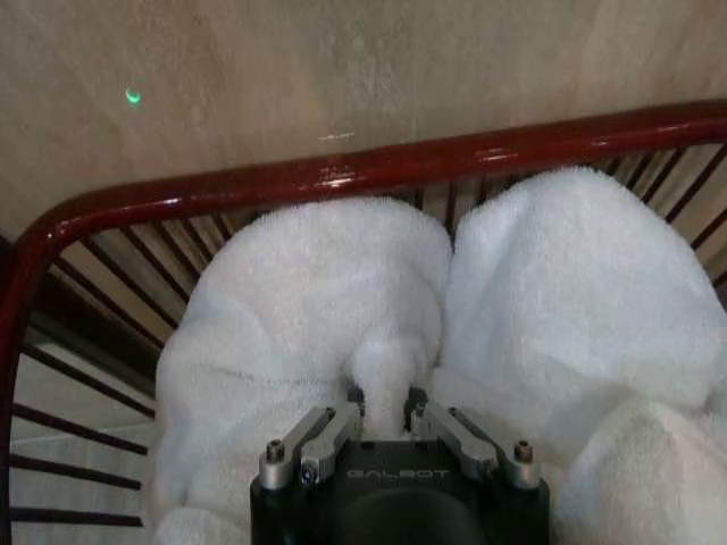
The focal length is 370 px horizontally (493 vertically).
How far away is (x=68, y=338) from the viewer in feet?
0.972

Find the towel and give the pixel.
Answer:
(307, 294)

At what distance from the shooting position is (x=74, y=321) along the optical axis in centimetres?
29.4

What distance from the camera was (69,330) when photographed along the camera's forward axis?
11.55 inches

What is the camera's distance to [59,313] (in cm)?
28.2
